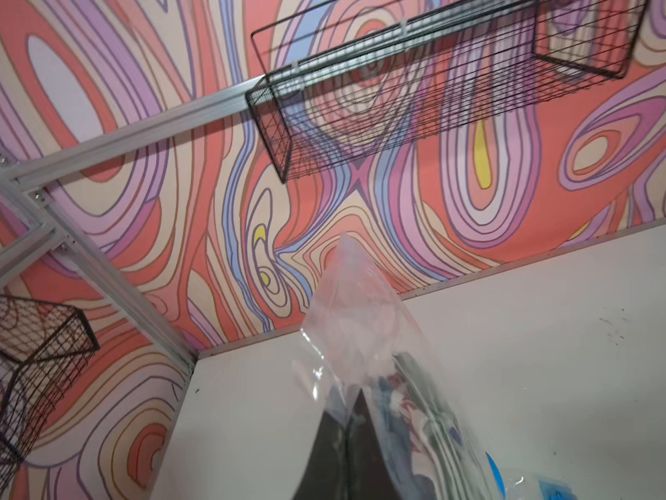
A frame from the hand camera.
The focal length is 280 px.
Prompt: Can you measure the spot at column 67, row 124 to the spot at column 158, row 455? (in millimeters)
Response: 565 millimeters

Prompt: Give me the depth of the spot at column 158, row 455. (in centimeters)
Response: 55.5 centimeters

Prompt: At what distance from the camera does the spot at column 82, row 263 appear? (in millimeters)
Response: 516 millimeters

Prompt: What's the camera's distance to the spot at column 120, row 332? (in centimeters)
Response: 55.4 centimeters

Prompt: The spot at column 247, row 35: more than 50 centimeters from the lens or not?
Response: nope

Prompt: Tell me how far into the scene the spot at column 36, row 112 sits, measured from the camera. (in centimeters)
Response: 41.4 centimeters

